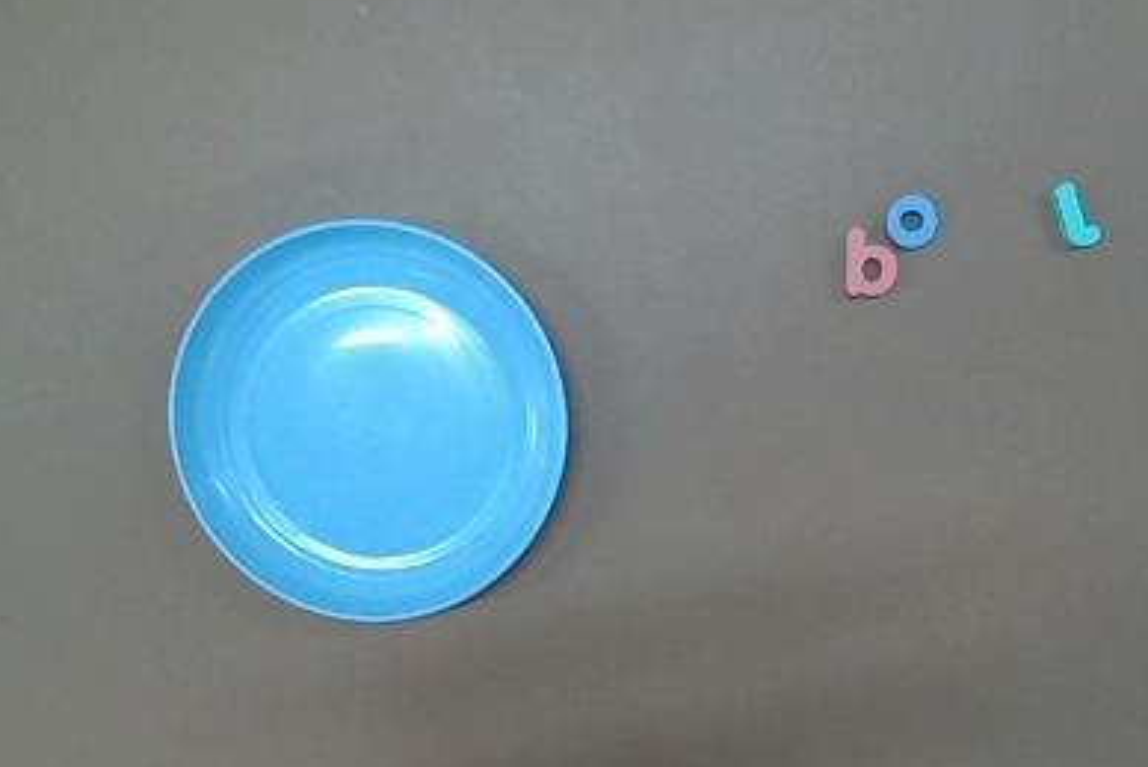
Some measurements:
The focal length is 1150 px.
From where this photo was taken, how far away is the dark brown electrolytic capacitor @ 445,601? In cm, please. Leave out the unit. Not visible.
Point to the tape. Not found.
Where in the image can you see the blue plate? 374,424
